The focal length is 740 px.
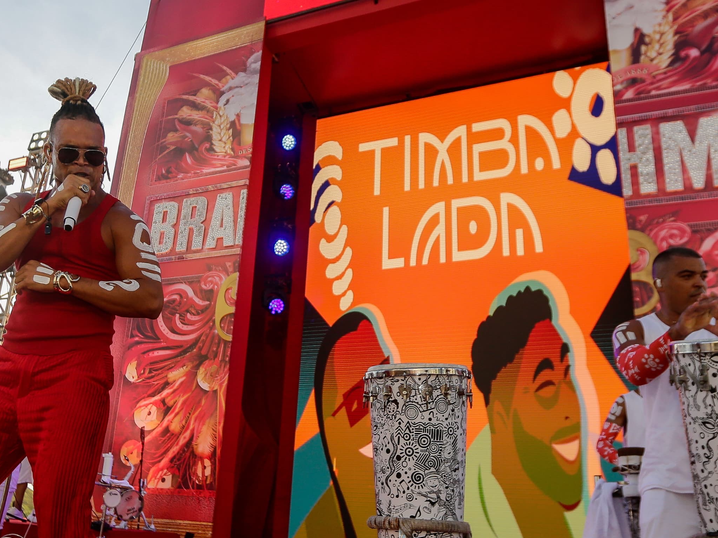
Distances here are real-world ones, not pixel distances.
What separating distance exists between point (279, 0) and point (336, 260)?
3107mm

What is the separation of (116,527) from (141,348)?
6.30 ft

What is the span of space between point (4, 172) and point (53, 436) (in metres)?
13.6

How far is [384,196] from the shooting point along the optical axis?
28.0 ft

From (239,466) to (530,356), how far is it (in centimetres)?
322

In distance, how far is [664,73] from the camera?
6549 mm

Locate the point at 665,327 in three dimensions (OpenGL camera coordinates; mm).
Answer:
(1045, -202, -2643)

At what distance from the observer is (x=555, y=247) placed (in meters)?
7.57

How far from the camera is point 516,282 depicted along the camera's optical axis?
7.60 m

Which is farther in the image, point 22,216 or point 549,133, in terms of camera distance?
point 549,133

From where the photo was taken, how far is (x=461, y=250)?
794cm

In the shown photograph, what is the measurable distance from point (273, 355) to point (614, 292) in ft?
12.2

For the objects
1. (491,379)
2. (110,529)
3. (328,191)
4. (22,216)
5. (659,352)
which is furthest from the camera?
(328,191)

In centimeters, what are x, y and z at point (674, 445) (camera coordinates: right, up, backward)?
(96, -54, -236)

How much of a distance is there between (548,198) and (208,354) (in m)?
3.83

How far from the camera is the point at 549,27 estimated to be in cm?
817

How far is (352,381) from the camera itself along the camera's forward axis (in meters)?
8.08

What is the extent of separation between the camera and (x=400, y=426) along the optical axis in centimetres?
240

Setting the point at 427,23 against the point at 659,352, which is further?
the point at 427,23

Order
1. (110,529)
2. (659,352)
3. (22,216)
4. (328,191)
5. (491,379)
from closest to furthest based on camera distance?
(22,216), (659,352), (110,529), (491,379), (328,191)

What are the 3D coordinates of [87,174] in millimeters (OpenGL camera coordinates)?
(-754, 261, -1998)

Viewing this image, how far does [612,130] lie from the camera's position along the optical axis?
25.4 feet
